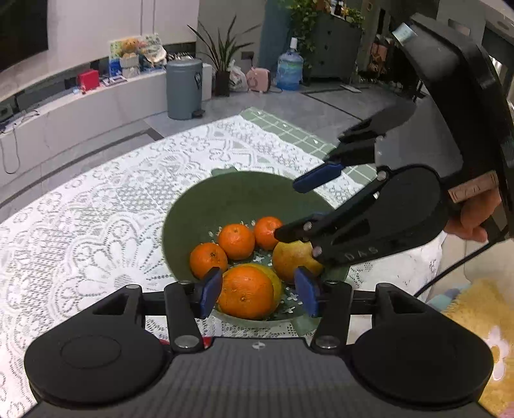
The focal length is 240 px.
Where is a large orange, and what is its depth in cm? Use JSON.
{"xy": [236, 240], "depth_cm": 28.6}
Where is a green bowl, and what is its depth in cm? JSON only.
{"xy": [233, 196], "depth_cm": 31.7}
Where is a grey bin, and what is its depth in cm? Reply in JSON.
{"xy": [182, 73], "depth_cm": 127.0}
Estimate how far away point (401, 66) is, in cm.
376.5
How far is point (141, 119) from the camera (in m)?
1.479
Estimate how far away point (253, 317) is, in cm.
18.0
